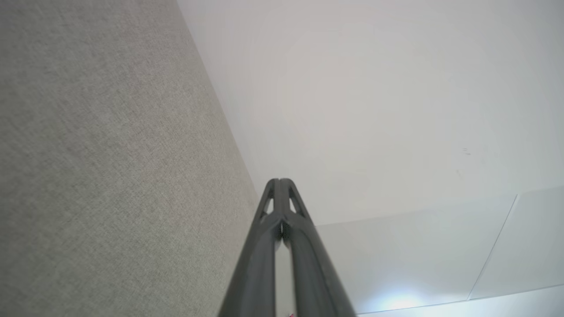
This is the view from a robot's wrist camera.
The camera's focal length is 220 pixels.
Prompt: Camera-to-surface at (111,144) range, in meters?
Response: 0.168 m.

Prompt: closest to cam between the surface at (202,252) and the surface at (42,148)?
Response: The surface at (42,148).

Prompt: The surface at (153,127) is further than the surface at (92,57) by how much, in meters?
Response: 0.050 m.

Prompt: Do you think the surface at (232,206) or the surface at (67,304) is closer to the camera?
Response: The surface at (67,304).

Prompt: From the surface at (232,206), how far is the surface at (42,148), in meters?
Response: 0.258 m.

